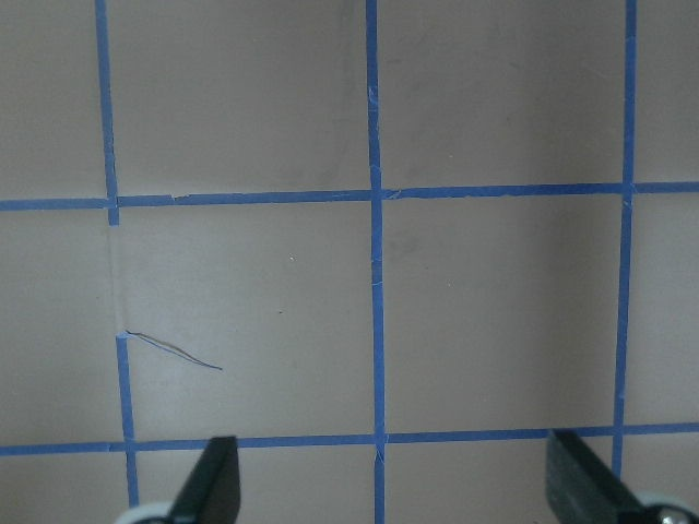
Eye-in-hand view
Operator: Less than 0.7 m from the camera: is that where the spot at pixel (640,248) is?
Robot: yep
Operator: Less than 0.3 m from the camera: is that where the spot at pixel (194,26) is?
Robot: nope
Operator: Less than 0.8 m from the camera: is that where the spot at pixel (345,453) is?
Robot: yep
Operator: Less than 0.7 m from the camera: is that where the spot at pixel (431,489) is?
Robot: yep
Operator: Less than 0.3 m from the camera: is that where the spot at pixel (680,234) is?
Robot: nope
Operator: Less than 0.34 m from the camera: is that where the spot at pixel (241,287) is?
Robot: nope
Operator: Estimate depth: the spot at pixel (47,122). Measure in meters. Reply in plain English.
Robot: It's 0.462 m away.
